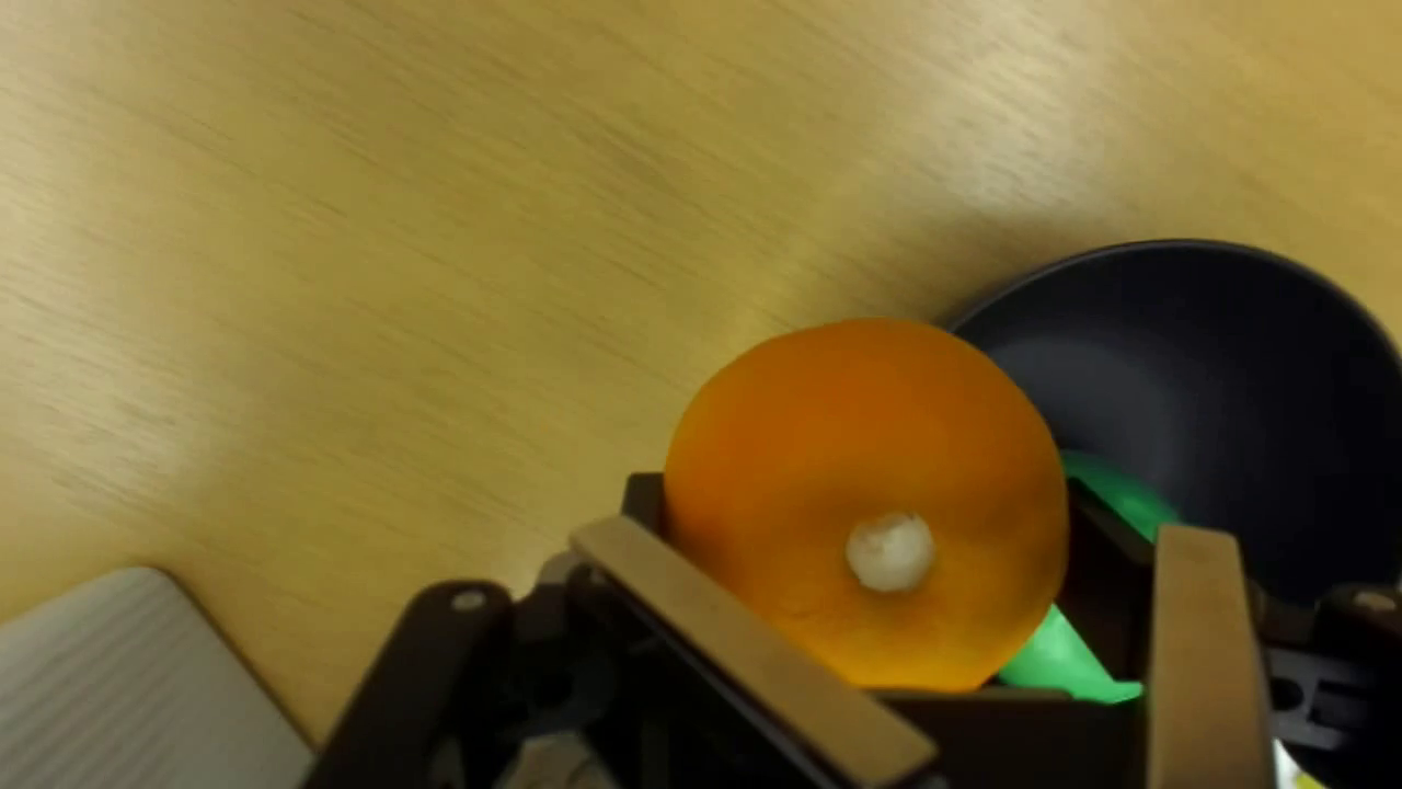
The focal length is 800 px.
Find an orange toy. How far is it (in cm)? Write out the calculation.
Location: (863, 483)
Endpoints: (723, 369), (1042, 617)
Apparent size = sqrt((1042 - 723)**2 + (617 - 369)**2) = 404 px
True size ~ 6.8 cm
Distance = focal length * true size / apparent size = 800 * 6.8 / 404 = 13.5 cm
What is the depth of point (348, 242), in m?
0.27
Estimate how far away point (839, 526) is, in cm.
12.6
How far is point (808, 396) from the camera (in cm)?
13.1
